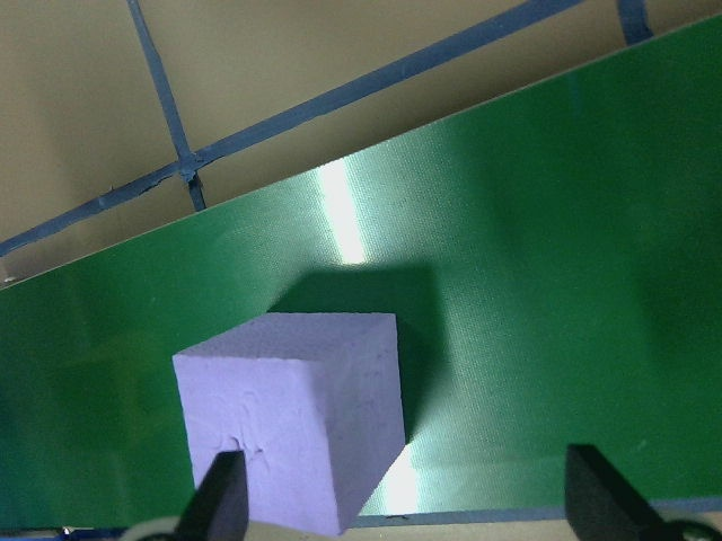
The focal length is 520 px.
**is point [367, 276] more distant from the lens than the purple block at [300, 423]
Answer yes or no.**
yes

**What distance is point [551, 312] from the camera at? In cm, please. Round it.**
19 centimeters

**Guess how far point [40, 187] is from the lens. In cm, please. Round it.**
37 centimeters

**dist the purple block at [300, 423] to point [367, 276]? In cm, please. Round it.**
7 centimeters

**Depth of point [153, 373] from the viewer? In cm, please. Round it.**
27 centimeters

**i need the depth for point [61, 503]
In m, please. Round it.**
0.32 meters

